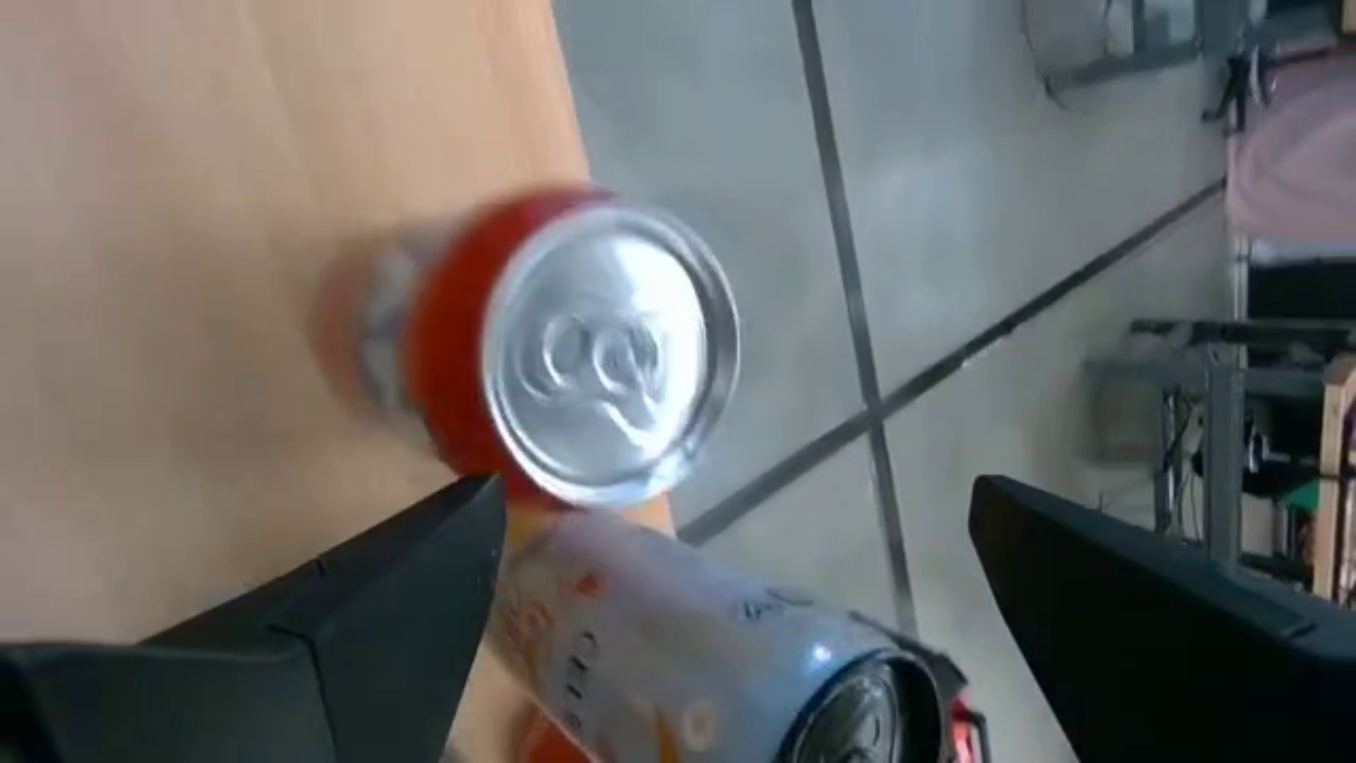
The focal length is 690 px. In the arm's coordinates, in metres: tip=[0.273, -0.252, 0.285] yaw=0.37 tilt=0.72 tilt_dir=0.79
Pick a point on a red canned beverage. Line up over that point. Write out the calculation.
Red canned beverage: at (530, 331)
Where the gripper would land: (659, 469)
Offset right in the image ≈ -0.025 m
Offset up in the image ≈ 0.026 m
Image right, in the arm's axes = (cos(yaw), sin(yaw)) = (cos(0.37), sin(0.37)) = (0.932, 0.362)
Image up, in the arm's axes = (-sin(yaw), cos(yaw)) = (-0.362, 0.932)
Move = offset right * image right + offset up * image up = -0.025 * (0.932, 0.362) + 0.026 * (-0.362, 0.932) = (-0.033, 0.015) m
Goal = tip + move = (0.273, -0.252) + (-0.033, 0.015) = (0.240, -0.237) m
Distance to move = sqrt((-0.033)^2 + 0.015^2) = 0.036 m
Lined up to begin with (within 0.02 m)? 0.036 >= 0.02, so no
